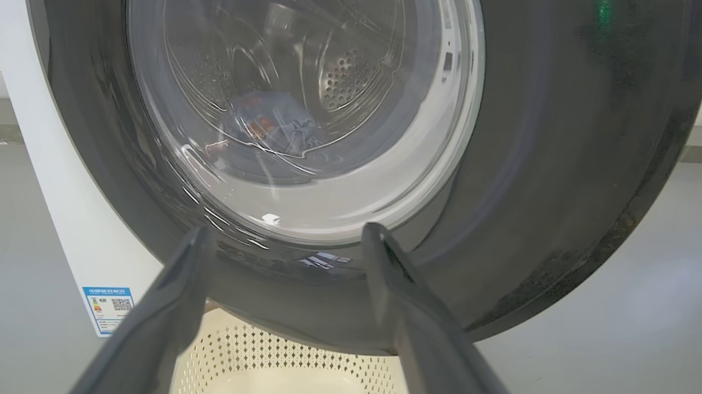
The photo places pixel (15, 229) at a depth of 68.2 cm.
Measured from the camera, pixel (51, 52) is 28.0 cm away.
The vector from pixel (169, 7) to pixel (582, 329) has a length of 82.9 cm.
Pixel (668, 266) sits 92.5 cm from the camera.
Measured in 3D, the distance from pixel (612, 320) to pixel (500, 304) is 63.7 cm.
